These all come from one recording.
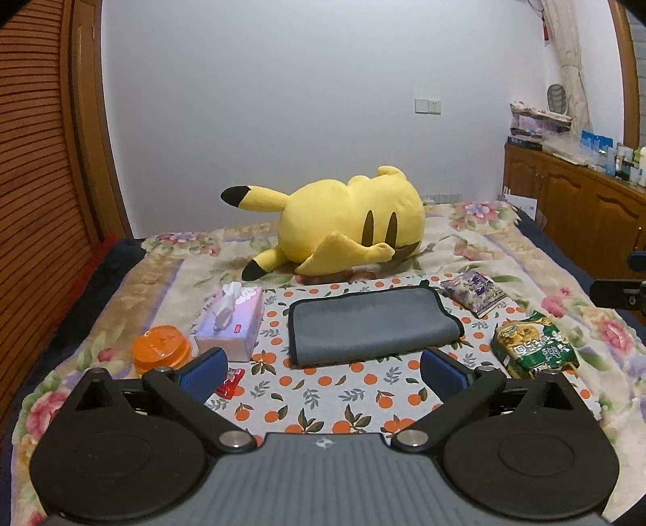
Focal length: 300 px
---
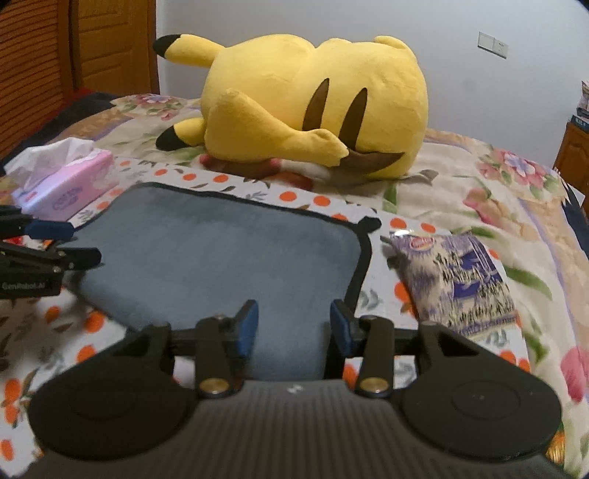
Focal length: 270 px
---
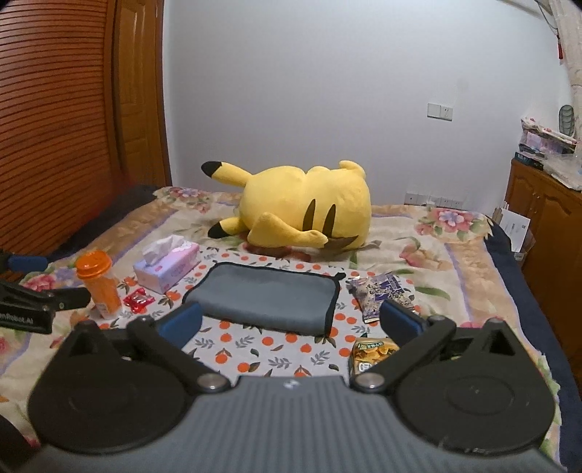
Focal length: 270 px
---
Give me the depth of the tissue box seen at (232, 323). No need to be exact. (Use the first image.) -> about 49 cm
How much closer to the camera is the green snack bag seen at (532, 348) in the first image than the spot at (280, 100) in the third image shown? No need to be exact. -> 123 cm
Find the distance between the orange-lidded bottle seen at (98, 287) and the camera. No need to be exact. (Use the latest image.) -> about 43 cm
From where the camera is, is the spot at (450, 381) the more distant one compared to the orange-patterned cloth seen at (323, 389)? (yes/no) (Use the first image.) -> no
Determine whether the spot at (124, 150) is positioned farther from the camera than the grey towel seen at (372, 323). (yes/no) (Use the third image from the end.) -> yes
